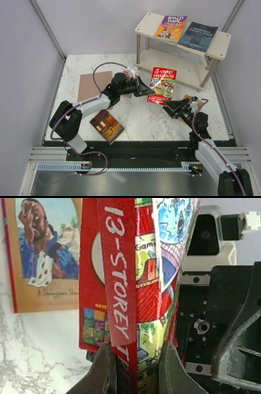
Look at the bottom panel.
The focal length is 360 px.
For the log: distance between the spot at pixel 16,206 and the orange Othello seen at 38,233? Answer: 3.8 cm
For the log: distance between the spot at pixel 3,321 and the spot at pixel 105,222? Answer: 28.2 cm
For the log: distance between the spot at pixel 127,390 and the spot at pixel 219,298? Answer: 19.0 cm
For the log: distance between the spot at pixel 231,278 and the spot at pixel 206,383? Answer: 9.0 cm
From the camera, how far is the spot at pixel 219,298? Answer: 29.5 cm
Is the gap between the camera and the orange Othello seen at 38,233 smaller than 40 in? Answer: yes
